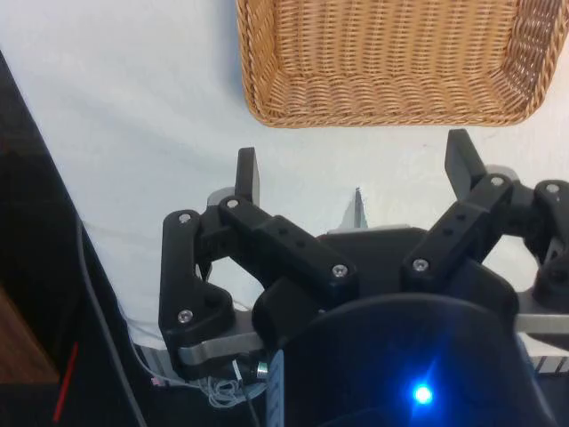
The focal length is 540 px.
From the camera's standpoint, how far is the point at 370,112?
1.834 ft

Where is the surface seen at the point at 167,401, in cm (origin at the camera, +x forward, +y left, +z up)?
(109.1, 23.8, -35.7)

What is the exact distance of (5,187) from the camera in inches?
60.15

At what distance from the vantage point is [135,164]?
67.8 centimetres

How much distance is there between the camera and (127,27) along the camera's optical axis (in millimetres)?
552

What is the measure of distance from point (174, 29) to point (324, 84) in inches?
6.43

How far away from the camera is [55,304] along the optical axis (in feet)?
4.096

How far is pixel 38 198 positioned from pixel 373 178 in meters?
1.145

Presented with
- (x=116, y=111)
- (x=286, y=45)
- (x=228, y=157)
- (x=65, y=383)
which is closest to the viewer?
(x=286, y=45)

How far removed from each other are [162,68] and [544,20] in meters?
0.382

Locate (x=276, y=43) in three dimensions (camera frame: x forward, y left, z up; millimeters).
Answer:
(549, 10, 182)

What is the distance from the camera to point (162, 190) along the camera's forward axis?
709 millimetres

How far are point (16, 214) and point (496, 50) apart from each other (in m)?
1.343

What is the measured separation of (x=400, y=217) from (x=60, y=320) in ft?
2.706

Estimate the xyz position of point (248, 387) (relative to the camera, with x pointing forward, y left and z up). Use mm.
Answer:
(1042, 72, -315)

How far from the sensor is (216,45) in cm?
56.6

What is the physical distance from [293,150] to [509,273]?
40.9 centimetres

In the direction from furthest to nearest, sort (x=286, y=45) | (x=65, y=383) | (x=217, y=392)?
(x=65, y=383), (x=217, y=392), (x=286, y=45)

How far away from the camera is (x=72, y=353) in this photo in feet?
3.857

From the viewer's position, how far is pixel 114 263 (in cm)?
81.4

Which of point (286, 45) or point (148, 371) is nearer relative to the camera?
point (286, 45)

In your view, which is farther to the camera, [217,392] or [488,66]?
[217,392]

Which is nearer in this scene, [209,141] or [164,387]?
[209,141]
